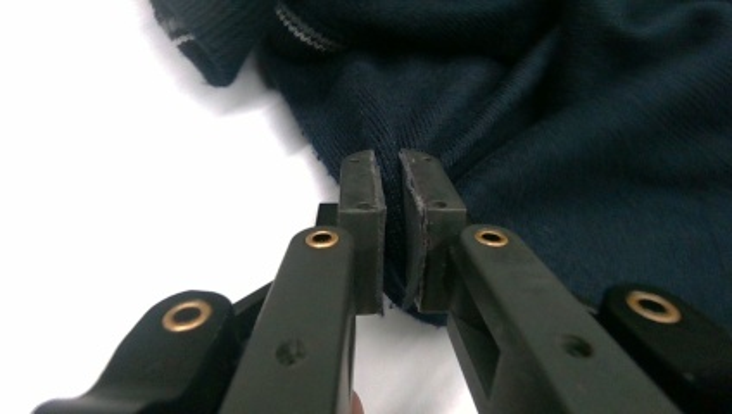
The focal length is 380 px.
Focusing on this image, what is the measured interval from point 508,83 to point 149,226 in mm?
141

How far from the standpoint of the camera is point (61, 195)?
0.417 ft

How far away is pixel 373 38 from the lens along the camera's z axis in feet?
0.492

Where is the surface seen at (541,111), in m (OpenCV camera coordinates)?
(0.070, -0.038, 0.149)

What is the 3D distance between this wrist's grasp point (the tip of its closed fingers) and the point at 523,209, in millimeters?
47

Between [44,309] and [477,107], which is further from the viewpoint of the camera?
[477,107]

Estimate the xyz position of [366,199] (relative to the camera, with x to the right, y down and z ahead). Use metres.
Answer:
(0.000, -0.002, 0.088)

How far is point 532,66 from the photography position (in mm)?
148

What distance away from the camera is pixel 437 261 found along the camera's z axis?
0.086 metres

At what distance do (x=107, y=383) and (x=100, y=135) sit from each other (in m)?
0.123

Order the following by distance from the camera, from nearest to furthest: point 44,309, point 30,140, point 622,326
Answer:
point 622,326 → point 44,309 → point 30,140

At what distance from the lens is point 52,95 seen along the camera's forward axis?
0.147 m

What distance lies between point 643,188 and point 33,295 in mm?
198

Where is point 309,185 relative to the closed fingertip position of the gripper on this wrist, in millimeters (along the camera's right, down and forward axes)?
(-25, -3, 28)

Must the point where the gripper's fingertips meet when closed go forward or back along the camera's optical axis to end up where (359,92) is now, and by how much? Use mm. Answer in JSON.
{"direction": "forward", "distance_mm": 29}

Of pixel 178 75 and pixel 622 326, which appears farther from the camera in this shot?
pixel 178 75

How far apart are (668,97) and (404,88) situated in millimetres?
93

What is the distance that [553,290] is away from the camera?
2.47 inches

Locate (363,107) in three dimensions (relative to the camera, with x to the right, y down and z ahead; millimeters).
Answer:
(-1, -35, 132)

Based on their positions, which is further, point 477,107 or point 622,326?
point 477,107

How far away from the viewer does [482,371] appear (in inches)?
2.91

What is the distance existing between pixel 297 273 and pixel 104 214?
0.098m

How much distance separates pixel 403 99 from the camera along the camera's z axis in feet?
0.452

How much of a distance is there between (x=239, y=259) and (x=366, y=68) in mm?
87

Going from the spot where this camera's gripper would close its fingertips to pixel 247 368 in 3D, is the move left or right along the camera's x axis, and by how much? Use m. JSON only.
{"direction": "left", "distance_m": 0.021}

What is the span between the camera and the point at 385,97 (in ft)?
0.449

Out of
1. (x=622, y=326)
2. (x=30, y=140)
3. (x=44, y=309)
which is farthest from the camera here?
(x=30, y=140)
